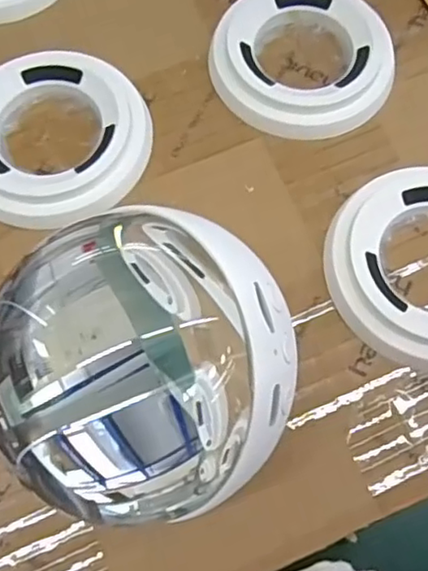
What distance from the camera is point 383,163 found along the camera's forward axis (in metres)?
0.234

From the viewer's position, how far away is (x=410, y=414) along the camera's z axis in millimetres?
203

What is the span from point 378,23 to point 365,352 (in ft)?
0.428

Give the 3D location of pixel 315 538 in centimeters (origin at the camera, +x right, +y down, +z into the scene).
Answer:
(3.0, 7.4, 19.2)

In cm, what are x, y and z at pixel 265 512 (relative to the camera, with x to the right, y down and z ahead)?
(1.5, 6.6, 19.0)

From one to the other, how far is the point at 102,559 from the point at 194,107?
0.522ft

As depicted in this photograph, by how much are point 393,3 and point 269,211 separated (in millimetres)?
113

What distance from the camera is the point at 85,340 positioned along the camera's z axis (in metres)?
0.141

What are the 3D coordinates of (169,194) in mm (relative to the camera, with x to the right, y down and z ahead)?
(-16, -33, 229)

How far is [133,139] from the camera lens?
22.9 centimetres

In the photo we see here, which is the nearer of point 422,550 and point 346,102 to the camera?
point 422,550

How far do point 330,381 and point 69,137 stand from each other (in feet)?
0.433

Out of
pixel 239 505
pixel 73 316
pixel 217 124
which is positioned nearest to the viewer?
pixel 73 316

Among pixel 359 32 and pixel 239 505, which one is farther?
pixel 359 32

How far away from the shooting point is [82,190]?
22.4cm

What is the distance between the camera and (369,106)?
235 millimetres

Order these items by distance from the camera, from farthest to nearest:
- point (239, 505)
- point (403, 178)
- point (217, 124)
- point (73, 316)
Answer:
point (217, 124) → point (403, 178) → point (239, 505) → point (73, 316)

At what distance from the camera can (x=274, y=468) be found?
0.192 meters

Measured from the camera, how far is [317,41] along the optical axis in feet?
0.829

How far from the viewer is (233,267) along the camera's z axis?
0.478 ft

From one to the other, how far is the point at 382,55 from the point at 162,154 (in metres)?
0.094

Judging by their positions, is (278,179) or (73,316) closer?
(73,316)
